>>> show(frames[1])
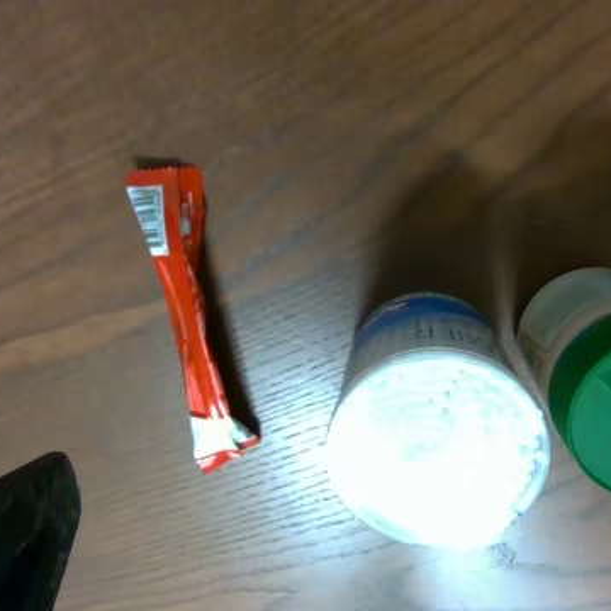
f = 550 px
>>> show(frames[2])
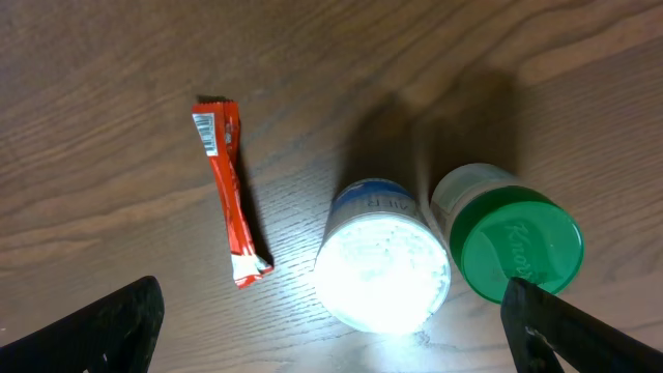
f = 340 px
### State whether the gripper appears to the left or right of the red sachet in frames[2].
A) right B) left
A

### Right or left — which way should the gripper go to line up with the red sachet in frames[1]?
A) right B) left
B

